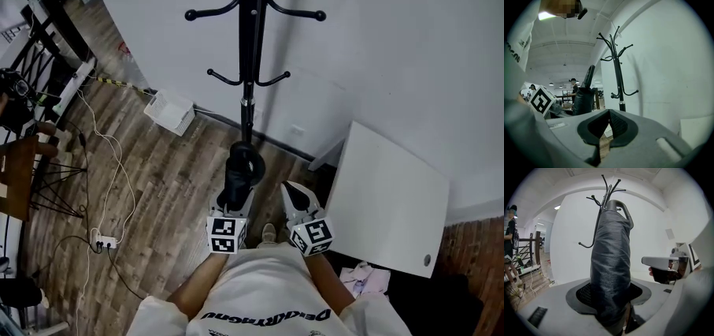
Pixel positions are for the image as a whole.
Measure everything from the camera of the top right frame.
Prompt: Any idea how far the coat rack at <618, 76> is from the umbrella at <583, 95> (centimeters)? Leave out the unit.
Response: 31.7

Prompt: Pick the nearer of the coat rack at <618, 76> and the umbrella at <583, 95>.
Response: umbrella

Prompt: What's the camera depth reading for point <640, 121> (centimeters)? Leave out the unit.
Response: 4.9

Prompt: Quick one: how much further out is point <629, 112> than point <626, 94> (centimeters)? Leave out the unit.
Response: 26.5

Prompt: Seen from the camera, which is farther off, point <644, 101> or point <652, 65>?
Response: point <644, 101>

